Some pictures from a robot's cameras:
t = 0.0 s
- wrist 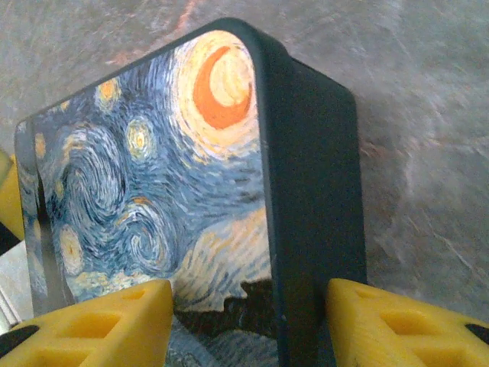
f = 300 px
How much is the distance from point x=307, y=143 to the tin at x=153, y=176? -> Approximately 5 centimeters.
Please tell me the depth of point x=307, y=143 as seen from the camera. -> Depth: 9 centimeters.
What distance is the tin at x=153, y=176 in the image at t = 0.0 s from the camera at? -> Estimated at 10 centimeters.
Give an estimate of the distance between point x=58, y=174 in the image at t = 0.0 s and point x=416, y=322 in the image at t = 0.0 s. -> Close to 15 centimeters.
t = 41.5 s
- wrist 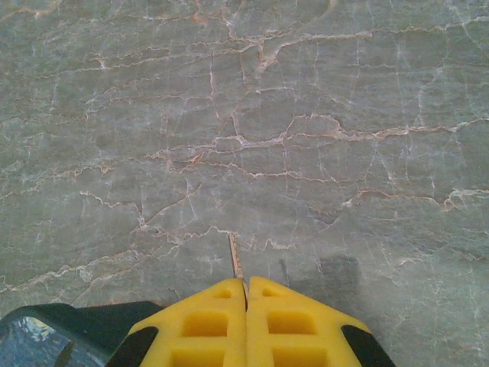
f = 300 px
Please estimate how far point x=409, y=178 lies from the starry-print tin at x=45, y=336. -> Estimated: 17 centimeters.
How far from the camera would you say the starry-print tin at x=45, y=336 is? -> About 10 centimeters.
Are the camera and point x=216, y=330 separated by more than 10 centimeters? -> No.
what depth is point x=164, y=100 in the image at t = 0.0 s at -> Around 9 centimeters.
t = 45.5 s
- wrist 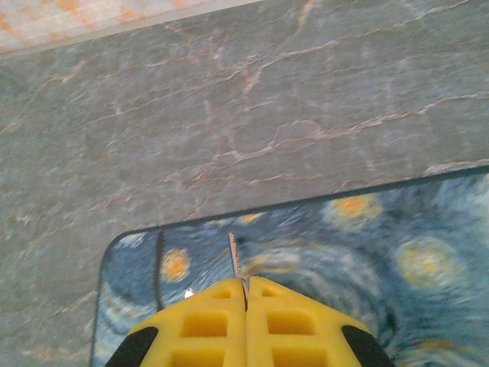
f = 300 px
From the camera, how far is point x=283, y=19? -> Point x=283, y=19 sits about 24 centimeters away.
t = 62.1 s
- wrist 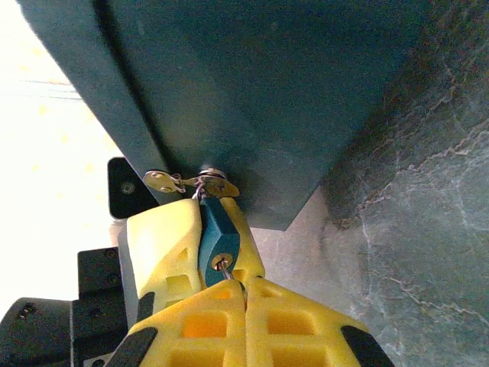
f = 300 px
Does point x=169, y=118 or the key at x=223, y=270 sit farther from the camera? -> It's the key at x=223, y=270.
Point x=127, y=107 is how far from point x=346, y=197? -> That's roughly 12 centimeters.
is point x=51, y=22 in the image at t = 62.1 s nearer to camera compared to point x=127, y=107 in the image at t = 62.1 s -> Yes.
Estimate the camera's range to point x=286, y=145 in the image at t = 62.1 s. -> Estimated at 9 centimeters.
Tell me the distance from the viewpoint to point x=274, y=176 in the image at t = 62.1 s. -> I'd estimate 12 centimeters.
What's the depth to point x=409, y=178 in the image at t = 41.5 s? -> 16 centimeters, roughly.
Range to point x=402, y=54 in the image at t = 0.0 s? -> Looks like 12 centimeters.
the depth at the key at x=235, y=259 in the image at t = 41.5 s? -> I'd estimate 17 centimeters.
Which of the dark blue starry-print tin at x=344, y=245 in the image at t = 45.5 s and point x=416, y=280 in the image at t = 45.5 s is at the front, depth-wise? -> Point x=416, y=280 in the image at t = 45.5 s, it seems.
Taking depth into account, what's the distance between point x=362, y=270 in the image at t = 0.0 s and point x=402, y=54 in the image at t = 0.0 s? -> The distance is about 9 centimeters.
